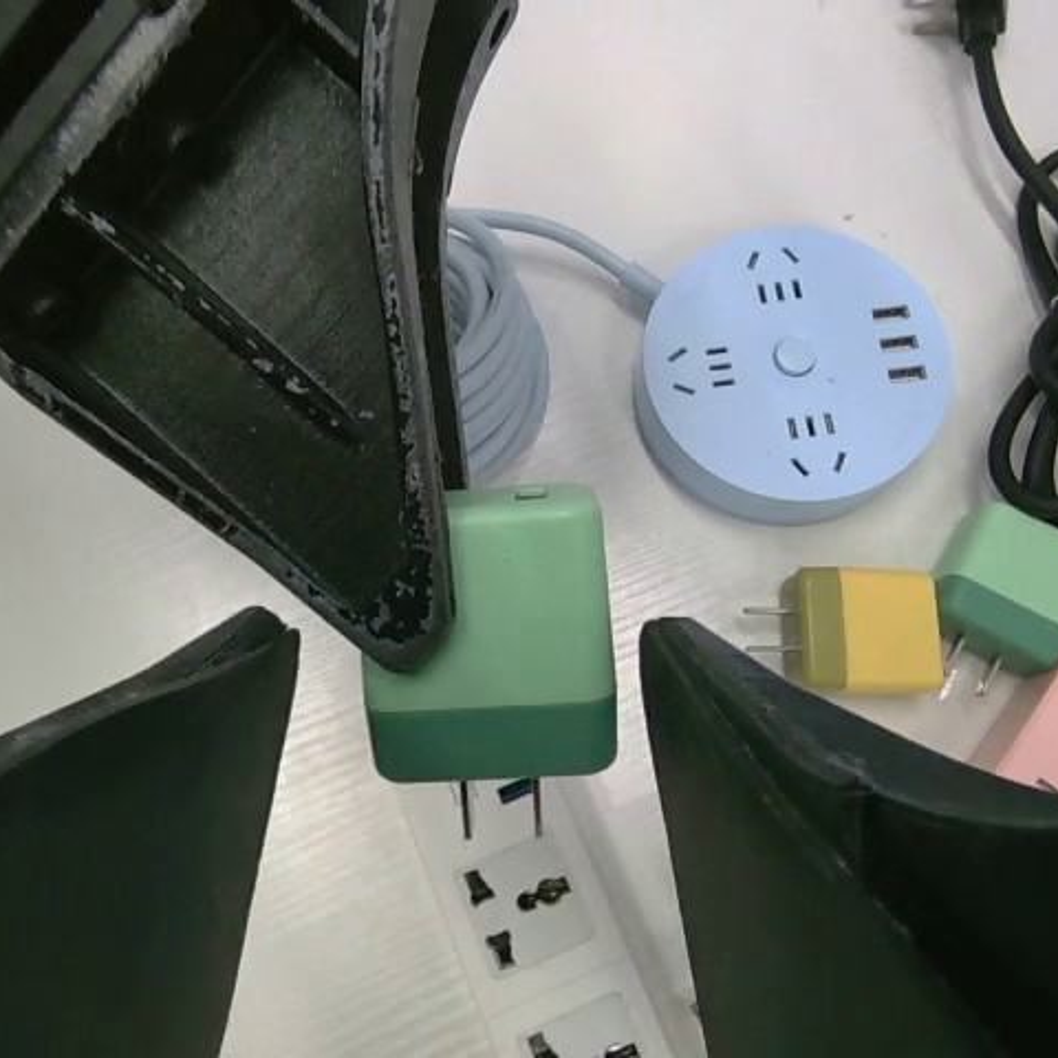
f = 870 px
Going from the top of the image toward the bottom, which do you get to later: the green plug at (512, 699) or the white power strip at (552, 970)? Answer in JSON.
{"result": "the white power strip"}
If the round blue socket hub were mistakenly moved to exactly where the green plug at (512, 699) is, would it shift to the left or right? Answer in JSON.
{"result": "left"}
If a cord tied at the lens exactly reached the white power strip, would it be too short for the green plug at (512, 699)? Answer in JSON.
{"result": "no"}
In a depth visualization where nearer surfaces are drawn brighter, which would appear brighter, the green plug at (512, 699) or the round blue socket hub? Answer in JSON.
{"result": "the green plug"}
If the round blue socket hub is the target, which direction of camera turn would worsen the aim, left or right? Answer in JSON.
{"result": "left"}
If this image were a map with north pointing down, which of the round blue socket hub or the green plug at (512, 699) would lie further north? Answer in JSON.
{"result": "the green plug"}
